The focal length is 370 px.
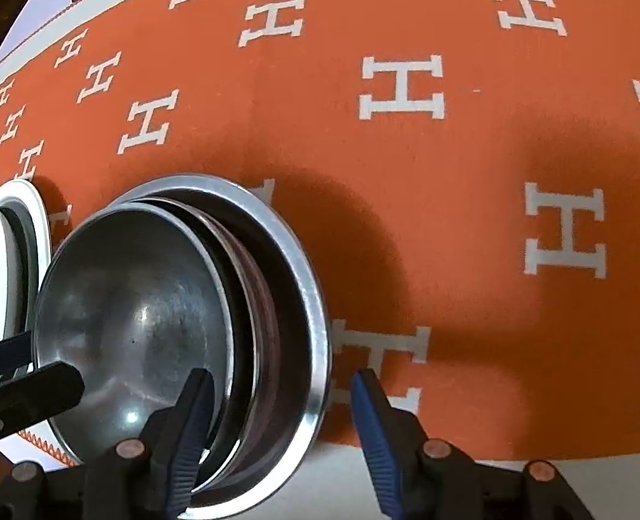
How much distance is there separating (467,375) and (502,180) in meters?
0.092

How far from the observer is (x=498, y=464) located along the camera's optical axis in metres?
0.137

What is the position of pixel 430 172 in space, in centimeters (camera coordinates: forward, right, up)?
(17.1, 5.4, 4.2)

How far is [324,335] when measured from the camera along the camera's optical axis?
11.7 centimetres

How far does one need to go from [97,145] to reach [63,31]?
26.4cm

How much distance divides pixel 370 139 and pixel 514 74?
0.094m

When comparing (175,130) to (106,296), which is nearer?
(106,296)

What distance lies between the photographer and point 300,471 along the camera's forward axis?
0.160 metres

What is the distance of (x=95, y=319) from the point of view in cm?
14.3

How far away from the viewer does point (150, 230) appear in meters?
0.129

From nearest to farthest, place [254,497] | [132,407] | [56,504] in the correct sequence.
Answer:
1. [56,504]
2. [254,497]
3. [132,407]

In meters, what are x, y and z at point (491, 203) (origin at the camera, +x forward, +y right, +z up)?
(0.160, 0.081, 0.027)

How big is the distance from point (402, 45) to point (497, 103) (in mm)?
64

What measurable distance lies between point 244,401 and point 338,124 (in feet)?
0.480

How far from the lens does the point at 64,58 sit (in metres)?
0.297

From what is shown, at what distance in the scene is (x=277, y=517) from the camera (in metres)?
0.157

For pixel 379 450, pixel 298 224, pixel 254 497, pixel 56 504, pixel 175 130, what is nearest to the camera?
pixel 56 504

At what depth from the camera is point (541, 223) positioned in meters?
0.152

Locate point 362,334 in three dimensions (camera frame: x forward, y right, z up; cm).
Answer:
(16.5, 2.0, -3.4)

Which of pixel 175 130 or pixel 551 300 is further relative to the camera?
pixel 175 130

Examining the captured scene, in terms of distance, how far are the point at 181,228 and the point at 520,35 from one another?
8.53 inches

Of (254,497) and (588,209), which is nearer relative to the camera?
(254,497)

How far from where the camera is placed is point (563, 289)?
5.67 inches
